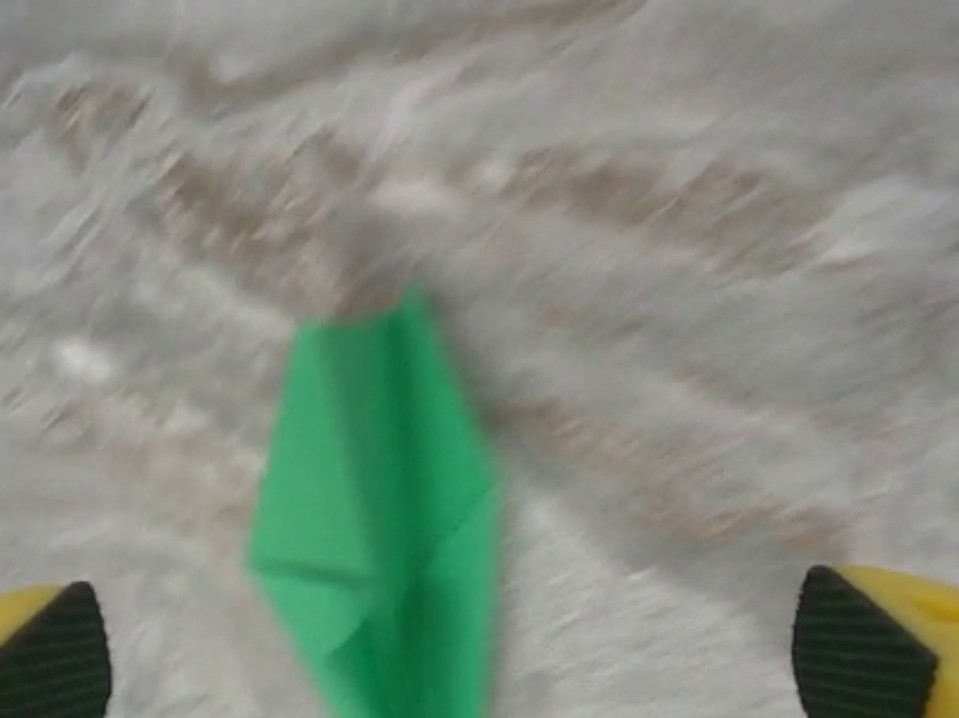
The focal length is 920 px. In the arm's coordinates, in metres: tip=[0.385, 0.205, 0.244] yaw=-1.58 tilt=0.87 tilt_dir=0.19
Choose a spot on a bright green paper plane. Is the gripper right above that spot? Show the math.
Bright green paper plane: pixel (375, 528)
Spot straight below the gripper: (619, 649)
Offset right in the picture ≈ -0.078 m
Offset up in the picture ≈ 0.041 m
Picture right, in the arm's axes = (cos(yaw), sin(yaw)) = (cos(-1.58), sin(-1.58)) = (-0.009, -1.000)
Picture up, in the arm's axes = (-sin(yaw), cos(yaw)) = (1.000, -0.009)
Move = offset right × picture right + offset up × picture up = -0.078 × (-0.009, -1.000) + 0.041 × (1.000, -0.009) = (0.042, 0.078) m
New position = tip + move = (0.385, 0.205) + (0.042, 0.078) = (0.427, 0.283) m
Length of the move = √(0.042² + 0.078²) = 0.089 m
Lined up (within 0.02 m)? 0.089 ≥ 0.02, so no
